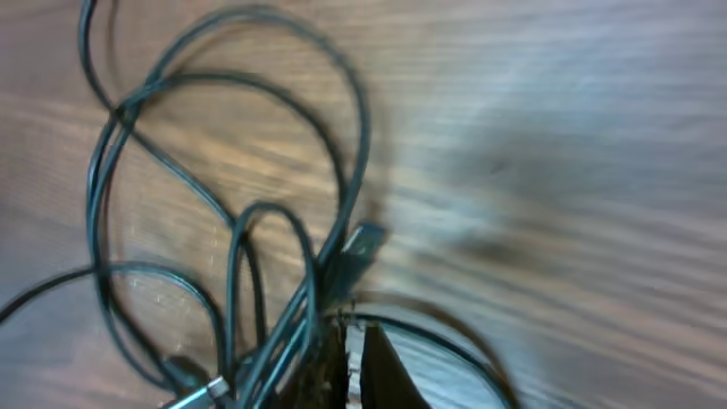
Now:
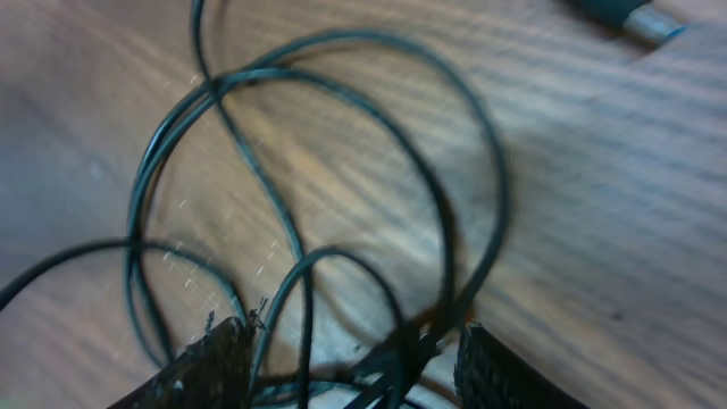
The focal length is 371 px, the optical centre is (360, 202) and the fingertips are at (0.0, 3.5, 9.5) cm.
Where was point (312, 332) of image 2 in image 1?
[262, 289]
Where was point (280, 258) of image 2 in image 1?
[222, 240]
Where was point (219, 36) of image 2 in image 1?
[114, 73]
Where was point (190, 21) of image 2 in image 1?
[79, 58]
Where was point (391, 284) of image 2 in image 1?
[299, 218]
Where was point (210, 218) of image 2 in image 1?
[158, 232]
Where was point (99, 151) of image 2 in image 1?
[50, 215]
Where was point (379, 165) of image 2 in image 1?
[272, 125]
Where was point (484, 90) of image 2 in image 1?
[325, 28]
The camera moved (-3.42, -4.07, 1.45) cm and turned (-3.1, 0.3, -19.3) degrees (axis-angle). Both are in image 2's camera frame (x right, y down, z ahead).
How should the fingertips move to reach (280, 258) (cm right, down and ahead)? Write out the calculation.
In image 1: (222, 240)
Lens distortion: small
Corrected for the turn = (222, 240) rotated by (3.1, -0.3, 19.3) degrees = (218, 172)
Disparity in y = 172 - 258 = -86 px
Pixels from centre = 172 - 202 = -30 px
Depth = (focal length * move down - pixels from centre * move ahead) / disparity = (371 * (-4.07) - (-30) * 1.45) / (-86) = (-1509.97 - (-43.5)) / (-86) = -1466.47 / (-86) = 17.1 cm
Right of the camera = (x - centre x) * depth / focal length = (280 - 360) * 17.1 / 371 = -3.7 cm
Down from the camera = (y - centre y) * depth / focal length = (258 - 202) * 17.1 / 371 = 2.6 cm
From the fingertips = (right, down, depth) - fingertips = (-3.7, 2.6, 17.1) - (0.0, 3.5, 9.5) = (-3.7, -0.9, 7.6) cm
If I closed now, would that point be between the fingertips? no
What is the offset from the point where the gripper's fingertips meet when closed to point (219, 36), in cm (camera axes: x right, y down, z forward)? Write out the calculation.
In image 1: (114, 73)
Lens distortion: small
Corrected for the turn = (114, 73) rotated by (3.1, -0.3, 19.3) degrees = (166, -27)
Disparity in y = -27 - 36 = -63 px
Pixels from centre = -27 - 202 = -229 px
Depth = (focal length * move down - pixels from centre * move ahead) / disparity = (371 * (-4.07) - (-229) * 1.45) / (-63) = (-1509.97 - (-332.05)) / (-63) = -1177.92 / (-63) = 18.7 cm
Right of the camera = (x - centre x) * depth / focal length = (219 - 360) * 18.7 / 371 = -7.1 cm
Down from the camera = (y - centre y) * depth / focal length = (36 - 202) * 18.7 / 371 = -8.4 cm
From the fingertips = (right, down, depth) - fingertips = (-7.1, -8.4, 18.7) - (0.0, 3.5, 9.5) = (-7.1, -11.9, 9.2) cm
If I closed now, would that point be between the fingertips? no
